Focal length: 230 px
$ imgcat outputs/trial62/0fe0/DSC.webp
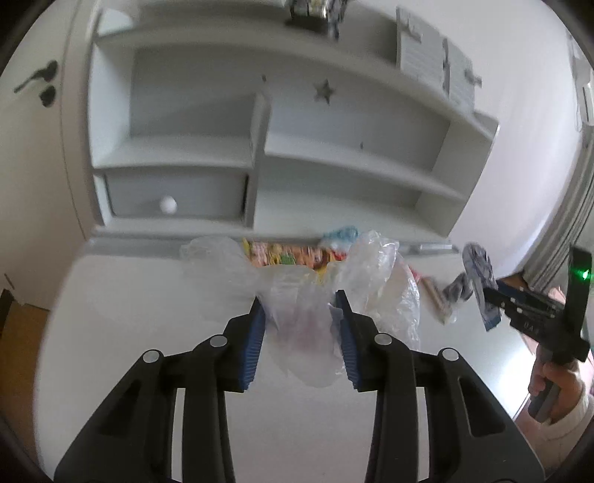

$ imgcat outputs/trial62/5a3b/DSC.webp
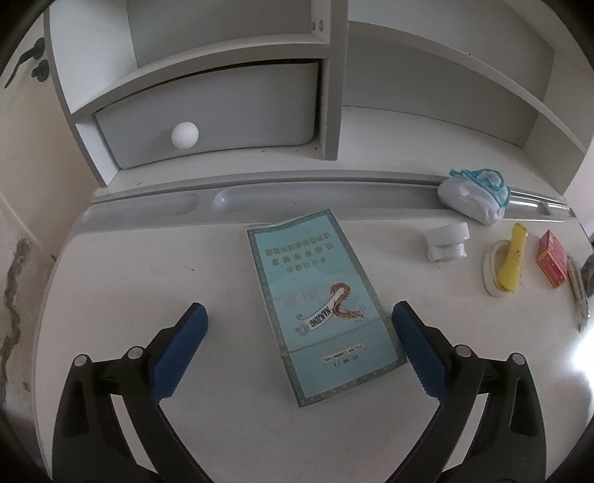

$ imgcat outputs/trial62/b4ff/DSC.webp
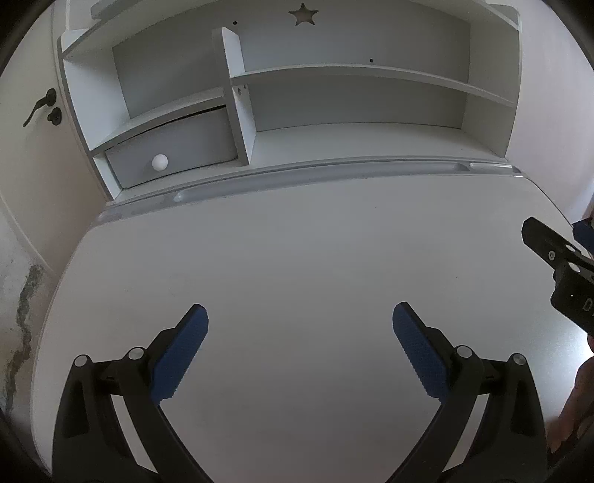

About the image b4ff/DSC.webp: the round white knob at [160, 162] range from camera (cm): 27.0
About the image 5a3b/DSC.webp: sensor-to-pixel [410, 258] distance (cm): 13.6
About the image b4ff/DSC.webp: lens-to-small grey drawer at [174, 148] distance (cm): 26.5
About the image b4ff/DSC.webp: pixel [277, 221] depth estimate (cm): 21.4
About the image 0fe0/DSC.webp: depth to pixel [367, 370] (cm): 6.4
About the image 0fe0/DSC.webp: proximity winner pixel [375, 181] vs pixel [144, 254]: pixel [144, 254]
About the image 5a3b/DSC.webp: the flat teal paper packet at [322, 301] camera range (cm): 11.6
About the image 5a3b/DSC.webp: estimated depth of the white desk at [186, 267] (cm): 13.9
